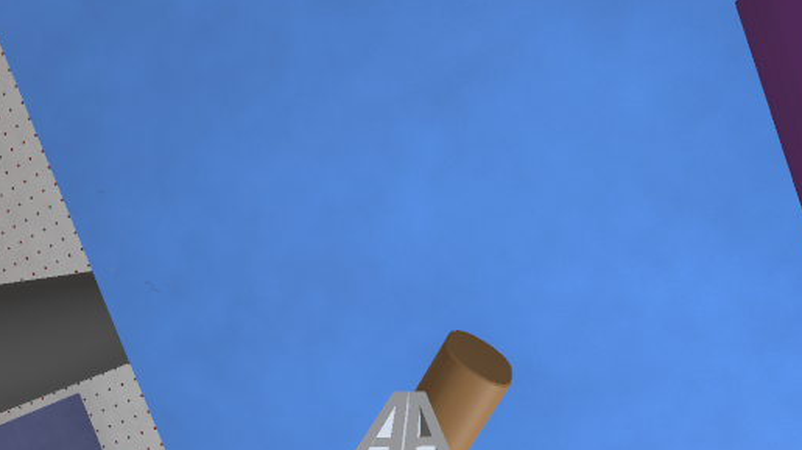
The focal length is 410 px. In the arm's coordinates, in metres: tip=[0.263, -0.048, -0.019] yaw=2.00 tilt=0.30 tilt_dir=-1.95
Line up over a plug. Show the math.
Plug: pixel (464, 388)
Where the gripper would land: (423, 379)
Gap right in the image ≈ 0.017 m
Gap up in the image ≈ 0.002 m
Image right, in the arm's axes = (cos(yaw), sin(yaw)) = (cos(2.00), sin(2.00)) = (-0.416, 0.909)
Image up, in the arm's axes = (-sin(yaw), cos(yaw)) = (-0.909, -0.416)
Move = gap right · image right + gap up · image up = 0.017 · (-0.416, 0.909) + 0.002 · (-0.909, -0.416) = (-0.009, 0.015) m
New position = tip + move = (0.263, -0.048) + (-0.009, 0.015) = (0.254, -0.033) m
Length of the move = √((-0.009)² + 0.015²) = 0.017 m
Lined up already (within 0.02 m)? 0.017 < 0.02, so yes
